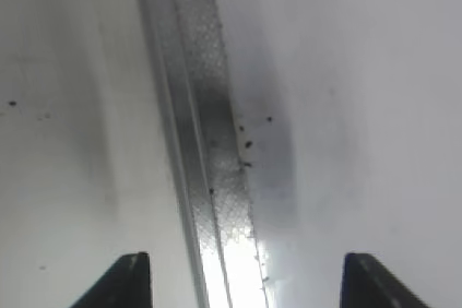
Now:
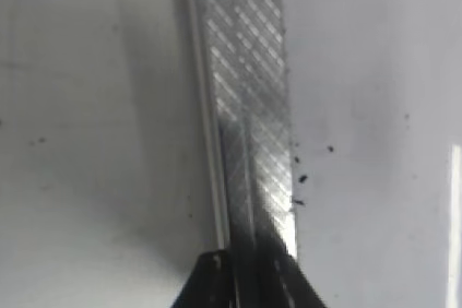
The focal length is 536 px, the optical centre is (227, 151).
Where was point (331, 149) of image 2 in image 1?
[270, 118]
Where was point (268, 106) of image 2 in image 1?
[212, 83]
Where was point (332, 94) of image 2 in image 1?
[267, 75]
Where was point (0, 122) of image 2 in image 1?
[16, 103]
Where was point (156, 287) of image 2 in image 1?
[139, 235]
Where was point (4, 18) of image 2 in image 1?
[16, 27]
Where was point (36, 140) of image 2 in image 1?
[41, 116]
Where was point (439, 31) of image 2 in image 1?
[350, 22]
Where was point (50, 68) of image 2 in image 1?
[50, 62]
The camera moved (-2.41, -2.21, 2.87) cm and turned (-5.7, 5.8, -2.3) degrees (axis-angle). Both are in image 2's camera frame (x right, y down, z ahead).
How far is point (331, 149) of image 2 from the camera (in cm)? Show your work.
Same point in image 1: (270, 118)
Lens distortion: small
With the camera's turn undone = (270, 118) rotated by (5.7, -5.8, 2.3) degrees = (218, 65)
Disparity in x = 218 - 331 = -113 px
Pixels from centre = 218 - 227 = -9 px
Depth = (focal length * move right - pixels from centre * move ahead) / disparity = (536 * (-2.41) - (-9) * 2.87) / (-113) = (-1291.76 - (-25.83)) / (-113) = -1265.93 / (-113) = 11.2 cm
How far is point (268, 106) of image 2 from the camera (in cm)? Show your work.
Same point in image 1: (212, 83)
Lens distortion: small
With the camera's turn undone = (212, 83) rotated by (5.7, -5.8, 2.3) degrees = (160, 25)
Disparity in x = 160 - 268 = -108 px
Pixels from centre = 160 - 227 = -67 px
Depth = (focal length * move right - pixels from centre * move ahead) / disparity = (536 * (-2.41) - (-67) * 2.87) / (-108) = (-1291.76 - (-192.29)) / (-108) = -1099.47 / (-108) = 10.2 cm
